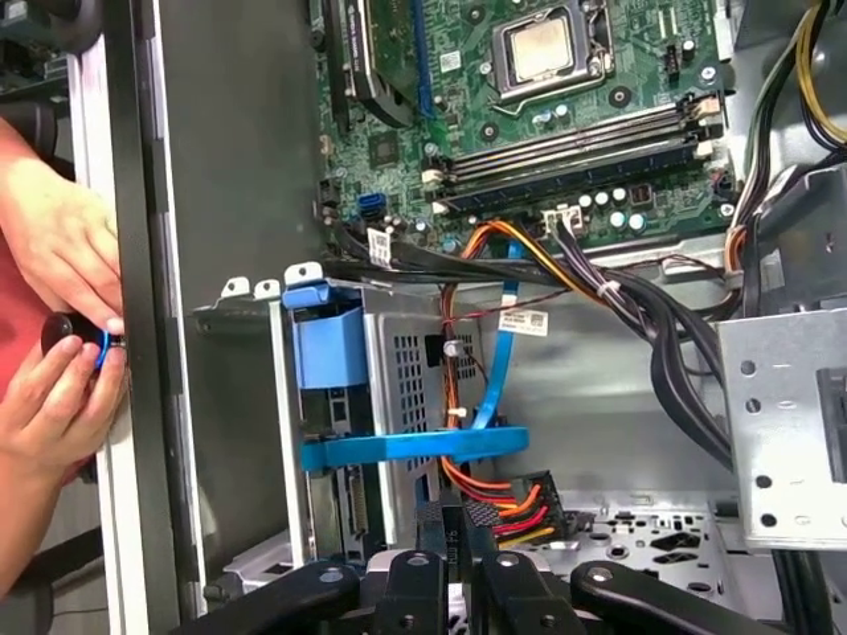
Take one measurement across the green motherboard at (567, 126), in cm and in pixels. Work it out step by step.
True size ≈ 24.9 cm
Edge pixels: (322, 126), (721, 126)
Size in the image = 721 - 322 = 399 px
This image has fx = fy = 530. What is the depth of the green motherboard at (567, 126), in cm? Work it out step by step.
Distance from the camera = focal length * true size / size in the image = 530 * 24.9 / 399 = 33.1 cm
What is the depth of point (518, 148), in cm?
30.8
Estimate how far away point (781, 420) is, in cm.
13.6
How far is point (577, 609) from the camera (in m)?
0.105
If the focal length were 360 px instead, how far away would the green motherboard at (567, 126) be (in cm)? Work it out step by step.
Distance from the camera = focal length * true size / size in the image = 360 * 24.9 / 399 = 22.5 cm
